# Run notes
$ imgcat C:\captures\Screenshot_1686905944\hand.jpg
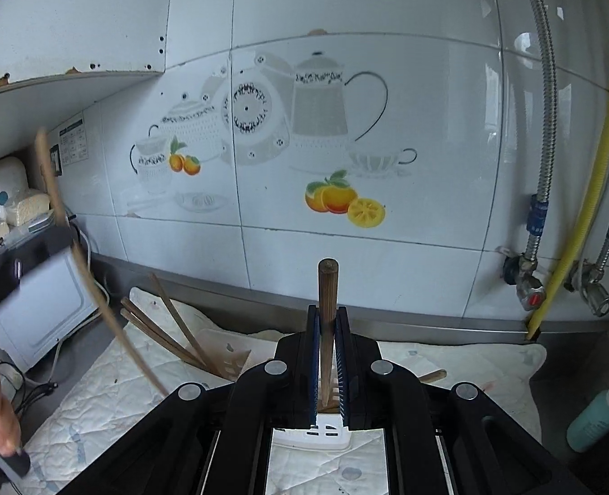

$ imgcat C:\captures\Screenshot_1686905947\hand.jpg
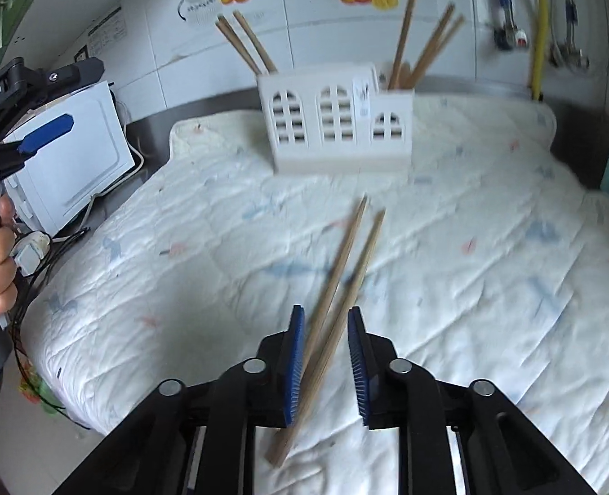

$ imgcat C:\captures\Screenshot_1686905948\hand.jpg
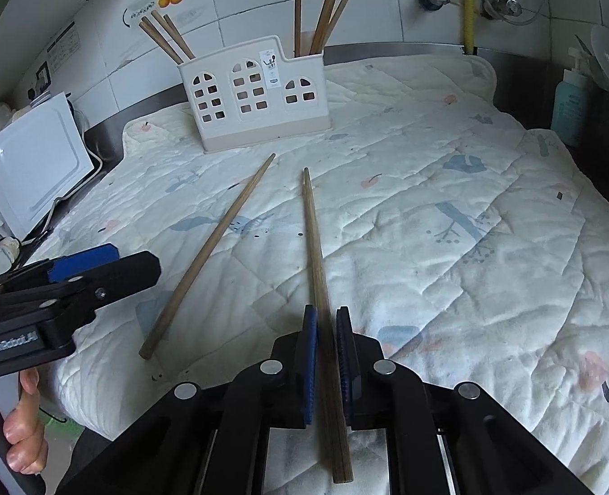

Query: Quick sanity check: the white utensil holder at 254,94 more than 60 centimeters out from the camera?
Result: no
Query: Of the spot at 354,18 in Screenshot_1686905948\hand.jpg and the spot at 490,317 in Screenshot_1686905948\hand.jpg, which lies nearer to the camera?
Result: the spot at 490,317 in Screenshot_1686905948\hand.jpg
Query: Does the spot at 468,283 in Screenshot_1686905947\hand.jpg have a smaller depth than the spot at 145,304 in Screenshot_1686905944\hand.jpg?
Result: yes
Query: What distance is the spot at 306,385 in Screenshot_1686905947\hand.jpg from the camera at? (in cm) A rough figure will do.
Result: 15 centimeters
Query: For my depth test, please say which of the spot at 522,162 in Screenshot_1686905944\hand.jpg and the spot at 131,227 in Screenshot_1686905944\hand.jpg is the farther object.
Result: the spot at 131,227 in Screenshot_1686905944\hand.jpg
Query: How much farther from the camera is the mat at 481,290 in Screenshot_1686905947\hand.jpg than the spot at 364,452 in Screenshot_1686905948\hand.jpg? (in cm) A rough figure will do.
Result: 9 centimeters
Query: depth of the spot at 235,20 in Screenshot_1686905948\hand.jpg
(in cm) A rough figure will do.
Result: 38 centimeters
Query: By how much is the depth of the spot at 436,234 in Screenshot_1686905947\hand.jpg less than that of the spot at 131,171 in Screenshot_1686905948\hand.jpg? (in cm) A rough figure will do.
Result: 19 centimeters
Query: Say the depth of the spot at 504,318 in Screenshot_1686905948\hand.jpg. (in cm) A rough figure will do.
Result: 11 centimeters
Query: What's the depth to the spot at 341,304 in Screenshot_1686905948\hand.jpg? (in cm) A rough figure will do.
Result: 14 centimeters
